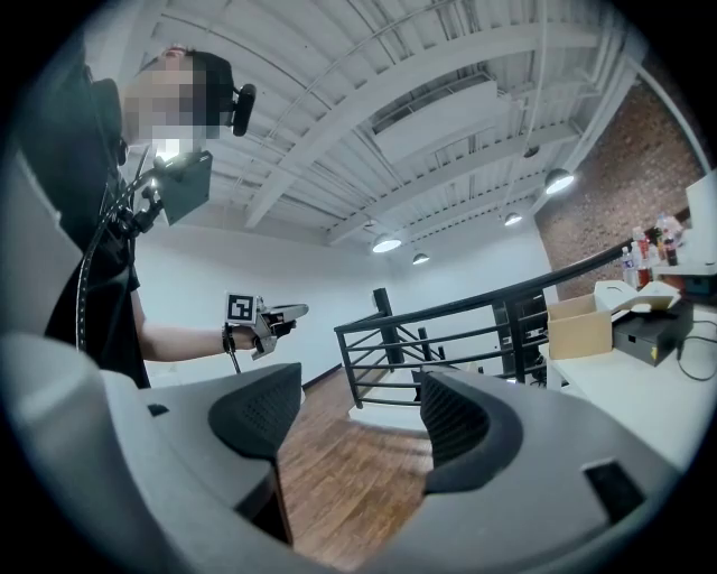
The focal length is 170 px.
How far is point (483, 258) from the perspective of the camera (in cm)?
487.5

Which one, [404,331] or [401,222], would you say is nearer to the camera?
[404,331]

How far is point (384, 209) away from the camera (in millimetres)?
3023

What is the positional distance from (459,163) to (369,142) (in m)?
1.617

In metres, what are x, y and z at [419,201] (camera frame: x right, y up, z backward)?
(1.359, 1.820, -3.472)

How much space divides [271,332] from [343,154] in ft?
7.704

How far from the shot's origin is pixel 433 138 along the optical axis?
145.7 centimetres

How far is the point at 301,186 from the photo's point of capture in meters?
2.295

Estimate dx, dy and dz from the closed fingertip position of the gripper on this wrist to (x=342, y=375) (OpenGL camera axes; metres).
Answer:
(-0.296, -1.623, -2.714)

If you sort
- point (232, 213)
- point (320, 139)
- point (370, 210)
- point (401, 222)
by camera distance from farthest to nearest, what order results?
point (401, 222), point (370, 210), point (232, 213), point (320, 139)

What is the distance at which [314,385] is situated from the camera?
2560 millimetres

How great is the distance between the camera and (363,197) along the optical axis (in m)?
2.956

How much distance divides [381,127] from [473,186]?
306.2 cm

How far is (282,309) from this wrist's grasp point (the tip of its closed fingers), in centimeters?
31.9

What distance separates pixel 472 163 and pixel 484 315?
14.632 ft

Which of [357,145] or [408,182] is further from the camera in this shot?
[408,182]

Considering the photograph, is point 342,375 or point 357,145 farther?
point 342,375

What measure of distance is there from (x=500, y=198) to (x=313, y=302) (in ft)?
16.641

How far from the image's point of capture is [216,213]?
1.968m

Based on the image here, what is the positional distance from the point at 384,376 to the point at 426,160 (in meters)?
3.274

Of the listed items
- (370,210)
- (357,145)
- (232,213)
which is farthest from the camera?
(370,210)

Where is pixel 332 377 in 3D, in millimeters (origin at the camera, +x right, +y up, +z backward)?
(-482, -1706, -2782)

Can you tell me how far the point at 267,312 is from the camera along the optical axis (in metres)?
0.340

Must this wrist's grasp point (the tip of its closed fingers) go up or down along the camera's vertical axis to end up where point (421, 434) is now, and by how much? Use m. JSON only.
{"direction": "down", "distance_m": 1.131}

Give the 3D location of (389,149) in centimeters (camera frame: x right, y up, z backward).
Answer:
(33.4, 146.5, -157.6)

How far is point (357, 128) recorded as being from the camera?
154.6 centimetres

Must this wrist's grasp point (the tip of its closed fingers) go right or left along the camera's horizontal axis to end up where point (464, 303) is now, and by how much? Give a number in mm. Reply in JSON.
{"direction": "right", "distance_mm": 695}
